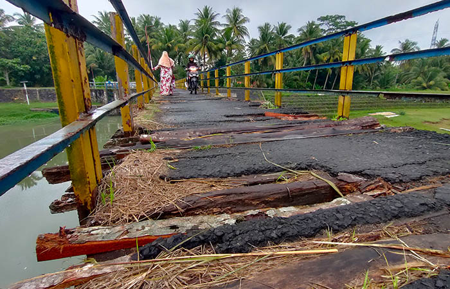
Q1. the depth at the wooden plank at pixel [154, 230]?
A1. Approximately 132.5 cm.

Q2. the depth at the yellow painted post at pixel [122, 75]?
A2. Approximately 258.5 cm.

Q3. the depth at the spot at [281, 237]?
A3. Approximately 125.1 cm.

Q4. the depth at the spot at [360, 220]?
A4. Approximately 132.5 cm.

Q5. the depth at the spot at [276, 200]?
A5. Approximately 153.5 cm.

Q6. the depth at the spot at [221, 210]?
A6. Approximately 148.1 cm.

